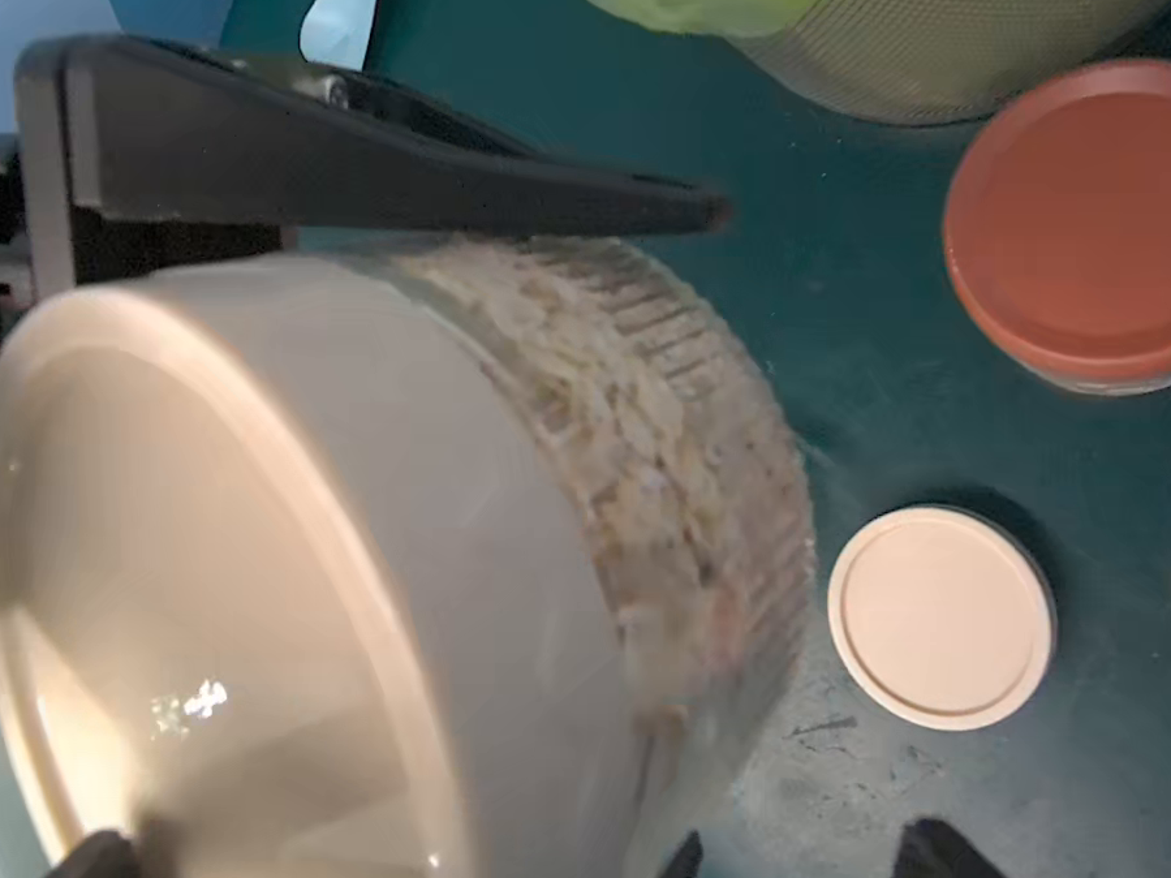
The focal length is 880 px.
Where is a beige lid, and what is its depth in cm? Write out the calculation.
Position in the image: (941, 599)
Edge pixels: (873, 696), (1008, 538)
Size in pixels = sqrt((1008 - 873)^2 + (696 - 538)^2) = 208 px
Actual size: about 7.9 cm
Depth = focal length * actual size / size in pixels = 880 * 7.9 / 208 = 33.4 cm
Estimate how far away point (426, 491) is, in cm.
7.0
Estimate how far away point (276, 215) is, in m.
0.108
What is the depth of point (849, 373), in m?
0.384
